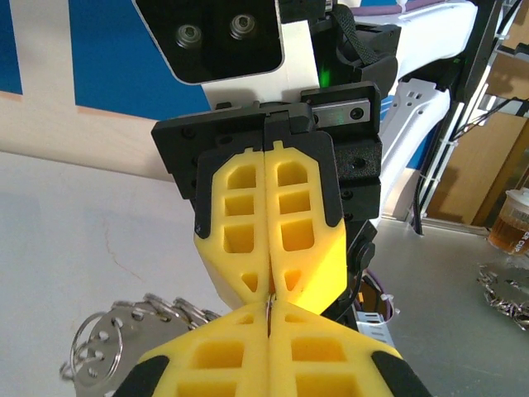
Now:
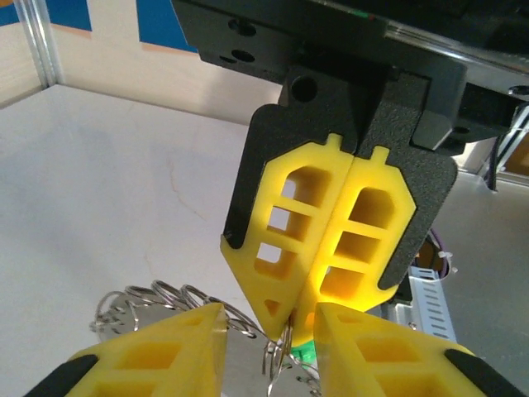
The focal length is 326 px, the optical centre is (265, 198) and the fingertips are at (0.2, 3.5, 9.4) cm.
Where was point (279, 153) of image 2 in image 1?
[219, 166]
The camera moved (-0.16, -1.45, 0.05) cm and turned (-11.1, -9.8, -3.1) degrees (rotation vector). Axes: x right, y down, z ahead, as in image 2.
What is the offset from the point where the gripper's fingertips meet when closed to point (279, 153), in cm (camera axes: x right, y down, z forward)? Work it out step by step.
Match in image 1: (219, 166)
Lens distortion: small
Without the rotation = (219, 166) rotated by (11.1, 9.8, 3.1) degrees = (278, 100)
Disparity in y = 100 - 153 = -53 px
Pixels from centre = 100 - 198 = -98 px
Depth = (focal length * move down - pixels from centre * move ahead) / disparity = (326 * (-1.45) - (-98) * 0.05) / (-53) = (-472.7 - (-4.9)) / (-53) = -467.8 / (-53) = 8.8 cm
Right of the camera = (x - centre x) * depth / focal length = (279 - 265) * 8.8 / 326 = 0.4 cm
Down from the camera = (y - centre y) * depth / focal length = (153 - 198) * 8.8 / 326 = -1.2 cm
From the fingertips = (right, down, depth) - fingertips = (0.4, -1.2, 8.8) - (0.2, 3.5, 9.4) = (0.2, -4.7, -0.6) cm
Would the fingertips close on that exact spot? no
